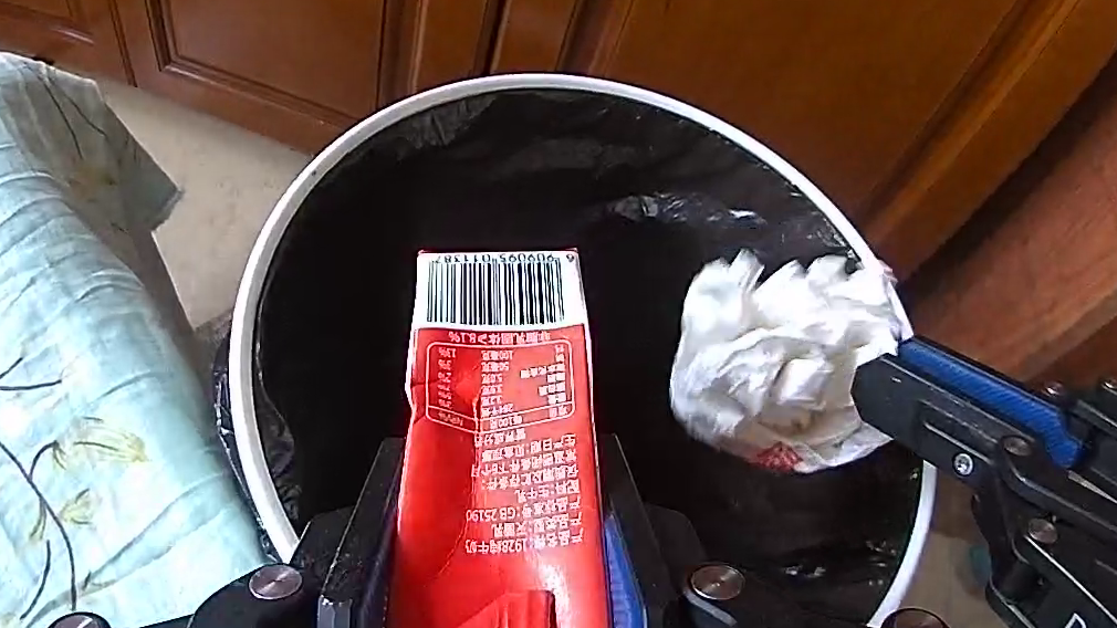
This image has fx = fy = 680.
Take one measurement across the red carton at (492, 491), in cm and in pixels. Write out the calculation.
Physical size: about 2.9 cm
Endpoints: (400, 492), (597, 490)
Apparent size = sqrt((597 - 400)^2 + (492 - 490)^2) = 197 px
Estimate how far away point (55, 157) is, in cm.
23.1
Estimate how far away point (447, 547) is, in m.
0.091
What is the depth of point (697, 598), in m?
0.074
